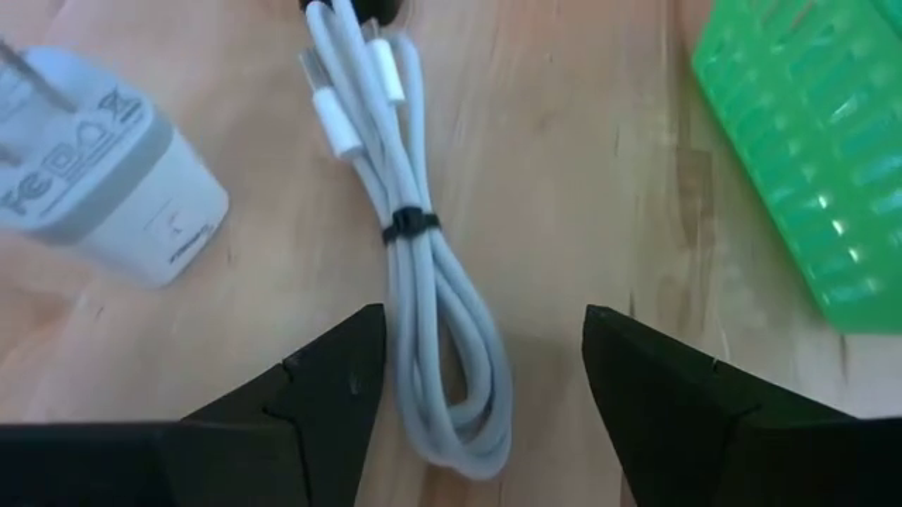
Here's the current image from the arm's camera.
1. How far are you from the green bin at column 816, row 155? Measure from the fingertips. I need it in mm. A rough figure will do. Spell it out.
eighty-four millimetres
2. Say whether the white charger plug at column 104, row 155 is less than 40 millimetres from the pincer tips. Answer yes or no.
no
